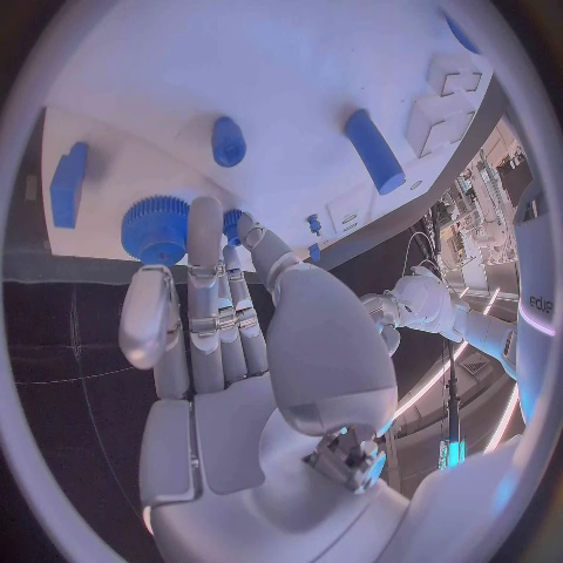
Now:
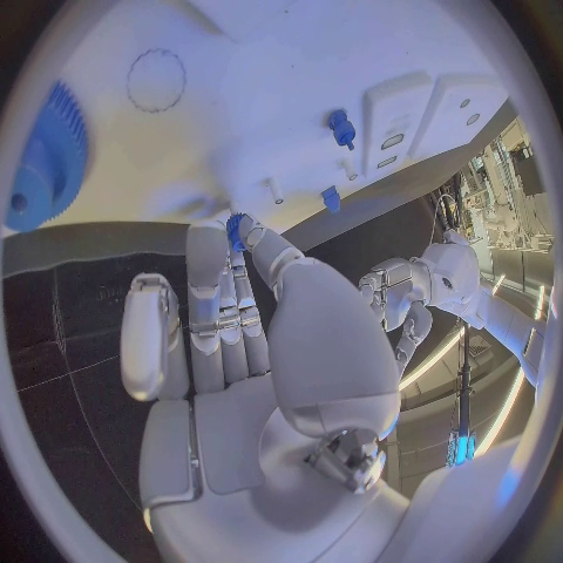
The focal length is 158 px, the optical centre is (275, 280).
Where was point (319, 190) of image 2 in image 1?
[307, 246]
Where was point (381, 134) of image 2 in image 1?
[340, 219]
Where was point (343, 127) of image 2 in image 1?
[314, 224]
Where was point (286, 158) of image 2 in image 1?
[284, 237]
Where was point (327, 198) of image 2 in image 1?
[312, 251]
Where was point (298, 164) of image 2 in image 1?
[290, 238]
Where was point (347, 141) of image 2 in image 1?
[316, 230]
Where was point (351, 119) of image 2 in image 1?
[319, 218]
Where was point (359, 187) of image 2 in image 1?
[335, 241]
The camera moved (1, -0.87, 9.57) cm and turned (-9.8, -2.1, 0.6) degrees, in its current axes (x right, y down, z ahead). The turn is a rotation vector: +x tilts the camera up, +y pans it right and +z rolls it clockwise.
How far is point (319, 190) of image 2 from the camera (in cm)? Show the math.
In image 1: (307, 246)
Lens distortion: too large to triangulate
Depth by eye ≈ 18.1 cm
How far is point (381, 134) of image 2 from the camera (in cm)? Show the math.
In image 1: (340, 219)
Lens distortion: too large to triangulate
Depth by eye ≈ 9.1 cm
